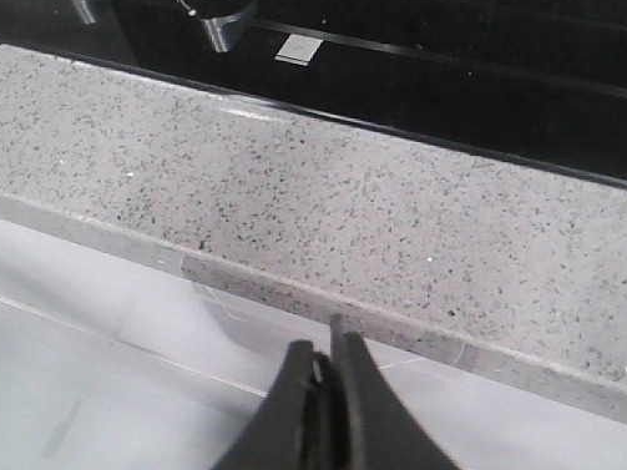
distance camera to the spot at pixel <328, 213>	28 cm.
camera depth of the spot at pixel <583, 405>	24 cm.
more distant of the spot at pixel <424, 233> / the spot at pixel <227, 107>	The spot at pixel <227, 107>.
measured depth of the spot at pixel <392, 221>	27 cm.
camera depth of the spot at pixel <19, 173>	31 cm.
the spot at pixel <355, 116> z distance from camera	29 cm.
